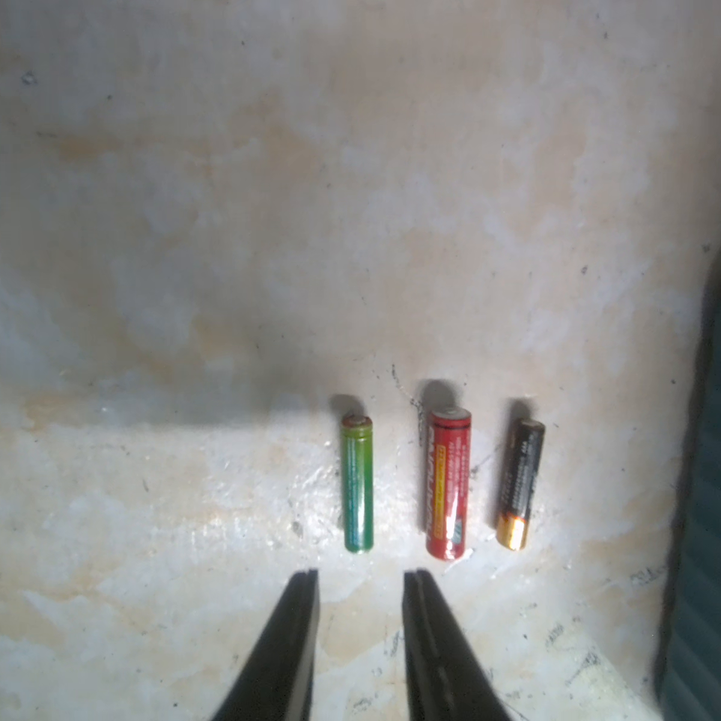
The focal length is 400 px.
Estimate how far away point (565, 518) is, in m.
0.153
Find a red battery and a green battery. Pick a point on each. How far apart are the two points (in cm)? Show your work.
Red battery: pixel (447, 449), depth: about 12.7 cm
Green battery: pixel (355, 424), depth: about 12.8 cm
Difference across the image: about 3.0 cm
Depth difference = 12.8 - 12.7 = 0.1 cm
Straight-line distance = sqrt(difference across the image^2 + depth difference^2) = sqrt(3.0^2 + 0.1^2) = 3.0 cm
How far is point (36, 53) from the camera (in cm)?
10.5
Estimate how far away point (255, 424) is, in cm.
13.1
